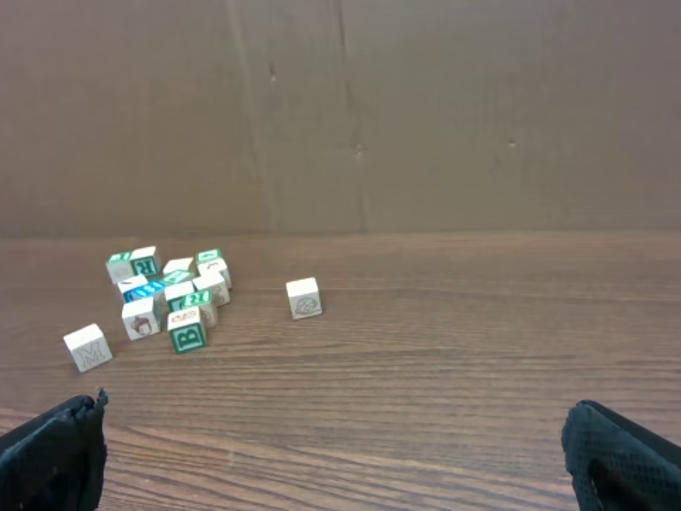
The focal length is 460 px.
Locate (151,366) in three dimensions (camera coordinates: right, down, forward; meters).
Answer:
(-0.177, 0.104, 0.432)

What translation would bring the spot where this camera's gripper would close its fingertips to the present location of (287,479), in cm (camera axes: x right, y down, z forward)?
(-3.6, 11.2, 20.7)

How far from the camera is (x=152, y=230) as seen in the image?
2.545 ft

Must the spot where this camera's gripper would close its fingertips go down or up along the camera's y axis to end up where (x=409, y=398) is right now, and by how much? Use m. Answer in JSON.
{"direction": "down", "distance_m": 0.075}

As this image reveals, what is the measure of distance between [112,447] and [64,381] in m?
0.122

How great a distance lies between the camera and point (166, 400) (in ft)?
1.271

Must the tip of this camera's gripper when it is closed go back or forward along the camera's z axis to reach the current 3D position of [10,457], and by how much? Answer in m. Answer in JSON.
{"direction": "back", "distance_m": 0.026}

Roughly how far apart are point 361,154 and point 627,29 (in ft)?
1.054

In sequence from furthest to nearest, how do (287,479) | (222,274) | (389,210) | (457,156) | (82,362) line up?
(389,210) > (457,156) > (222,274) > (82,362) > (287,479)

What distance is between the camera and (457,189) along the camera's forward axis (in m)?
0.595

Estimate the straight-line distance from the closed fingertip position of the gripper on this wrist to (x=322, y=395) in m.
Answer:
0.285

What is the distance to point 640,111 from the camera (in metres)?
0.500

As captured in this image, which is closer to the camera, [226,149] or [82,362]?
[82,362]

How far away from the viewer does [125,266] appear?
0.603 m

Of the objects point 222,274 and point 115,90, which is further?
point 115,90

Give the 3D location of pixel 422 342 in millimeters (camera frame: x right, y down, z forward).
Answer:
(73, 78, 411)

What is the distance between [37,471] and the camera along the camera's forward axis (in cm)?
7.5

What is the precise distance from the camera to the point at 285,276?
1.856 feet

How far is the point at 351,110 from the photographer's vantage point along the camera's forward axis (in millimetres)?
586

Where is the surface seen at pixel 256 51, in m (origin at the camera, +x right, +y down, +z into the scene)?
(-0.108, -0.260, 0.586)

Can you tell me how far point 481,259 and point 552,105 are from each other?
193mm

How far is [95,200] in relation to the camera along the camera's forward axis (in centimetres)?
78.6

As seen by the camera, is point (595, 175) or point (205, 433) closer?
point (205, 433)

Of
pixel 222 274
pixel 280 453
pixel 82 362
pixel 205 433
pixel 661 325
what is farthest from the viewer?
pixel 222 274

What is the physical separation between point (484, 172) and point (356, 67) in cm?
20.5

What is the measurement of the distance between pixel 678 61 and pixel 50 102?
33.37 inches

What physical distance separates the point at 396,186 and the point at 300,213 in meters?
0.149
